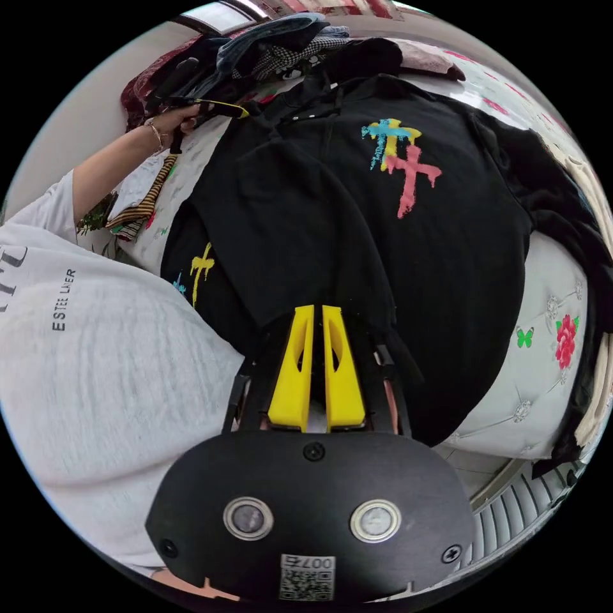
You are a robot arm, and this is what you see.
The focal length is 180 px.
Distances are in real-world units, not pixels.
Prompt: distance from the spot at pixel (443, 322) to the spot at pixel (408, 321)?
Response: 3.6 cm

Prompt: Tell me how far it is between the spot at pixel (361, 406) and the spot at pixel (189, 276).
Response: 33.7 cm

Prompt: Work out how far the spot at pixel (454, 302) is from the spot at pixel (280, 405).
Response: 17.7 cm

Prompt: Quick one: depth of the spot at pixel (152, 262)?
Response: 40.0 cm

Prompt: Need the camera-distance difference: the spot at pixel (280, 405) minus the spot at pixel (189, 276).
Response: -21.8 cm

